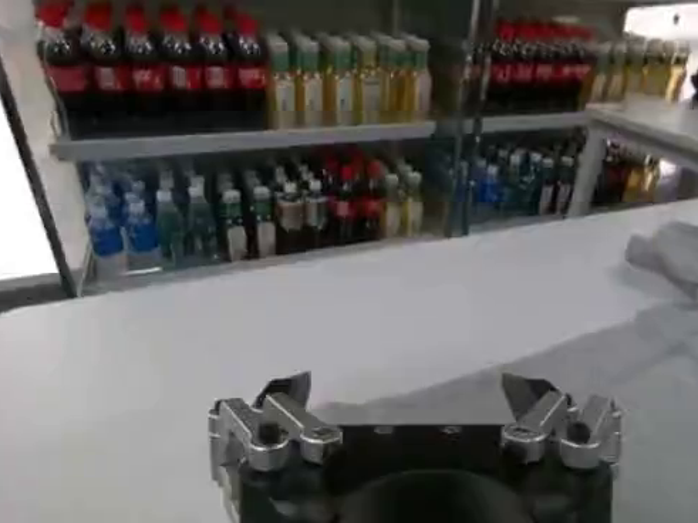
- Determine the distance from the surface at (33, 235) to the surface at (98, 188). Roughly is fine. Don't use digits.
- six hundred thirty-five millimetres
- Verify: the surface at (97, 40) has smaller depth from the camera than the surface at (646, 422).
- no
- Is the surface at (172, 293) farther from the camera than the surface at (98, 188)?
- no
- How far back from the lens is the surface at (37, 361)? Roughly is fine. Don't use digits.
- three hundred thirty-five millimetres
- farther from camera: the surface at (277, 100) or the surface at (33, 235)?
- the surface at (33, 235)
